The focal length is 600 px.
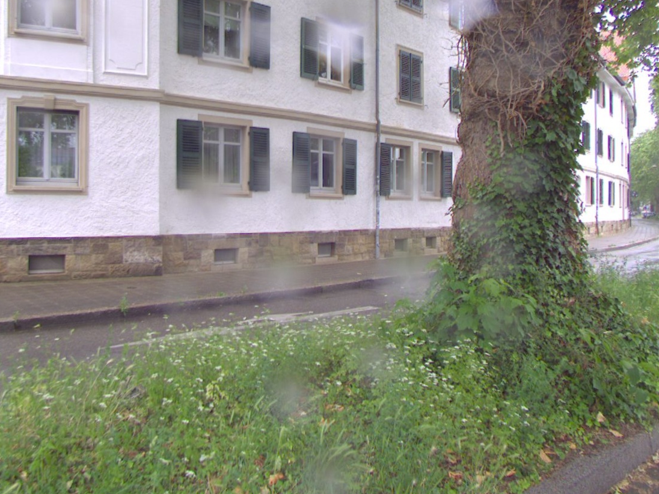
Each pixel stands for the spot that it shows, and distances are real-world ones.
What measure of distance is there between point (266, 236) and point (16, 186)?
5.87 m

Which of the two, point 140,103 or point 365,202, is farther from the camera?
point 365,202

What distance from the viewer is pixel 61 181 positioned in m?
11.6

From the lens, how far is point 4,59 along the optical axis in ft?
35.2

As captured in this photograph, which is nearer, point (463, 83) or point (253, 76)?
point (463, 83)

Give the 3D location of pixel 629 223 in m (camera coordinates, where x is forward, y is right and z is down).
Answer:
(47.00, 22.21, -1.75)

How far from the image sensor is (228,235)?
13901mm

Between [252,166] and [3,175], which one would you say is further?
[252,166]

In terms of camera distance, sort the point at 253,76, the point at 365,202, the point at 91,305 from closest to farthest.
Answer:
the point at 91,305, the point at 253,76, the point at 365,202

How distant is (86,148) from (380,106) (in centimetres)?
921

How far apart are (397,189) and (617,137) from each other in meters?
29.6

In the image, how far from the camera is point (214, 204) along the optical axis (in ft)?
45.0

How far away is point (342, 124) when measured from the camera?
1653cm

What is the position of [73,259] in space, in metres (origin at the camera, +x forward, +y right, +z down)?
(11.61, -5.14, 0.26)

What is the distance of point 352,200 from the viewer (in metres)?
17.1

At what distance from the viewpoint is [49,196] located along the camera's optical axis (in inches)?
449

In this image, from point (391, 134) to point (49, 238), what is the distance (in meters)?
10.6

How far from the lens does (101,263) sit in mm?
11882

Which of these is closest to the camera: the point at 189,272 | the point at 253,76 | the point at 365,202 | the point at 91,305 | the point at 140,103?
the point at 91,305

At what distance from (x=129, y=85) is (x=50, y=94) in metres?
1.58

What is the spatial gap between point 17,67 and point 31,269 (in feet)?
12.5

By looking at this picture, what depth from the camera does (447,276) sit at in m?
4.68

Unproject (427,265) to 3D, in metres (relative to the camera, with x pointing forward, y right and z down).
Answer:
(4.65, 0.74, 0.13)
